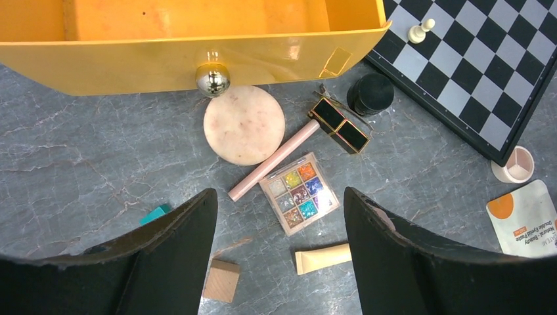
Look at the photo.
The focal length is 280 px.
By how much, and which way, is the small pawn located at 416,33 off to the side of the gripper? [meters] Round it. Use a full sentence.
Compared with the fingertips, the small pawn located at 416,33 sits off to the side by 0.16 meters right.
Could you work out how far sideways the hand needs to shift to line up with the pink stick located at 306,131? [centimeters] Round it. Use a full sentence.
The sideways correction needed to align the end effector with the pink stick located at 306,131 is 3 centimeters right.
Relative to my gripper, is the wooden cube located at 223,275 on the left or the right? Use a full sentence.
With the gripper as reference, the wooden cube located at 223,275 sits to the left.
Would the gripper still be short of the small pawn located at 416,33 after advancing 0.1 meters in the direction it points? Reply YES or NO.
YES
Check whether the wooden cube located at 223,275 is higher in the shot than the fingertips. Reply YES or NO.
NO.
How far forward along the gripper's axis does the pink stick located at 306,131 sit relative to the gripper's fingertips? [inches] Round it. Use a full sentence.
Along where the gripper points, the separation between its tips and the pink stick located at 306,131 is 6 inches.
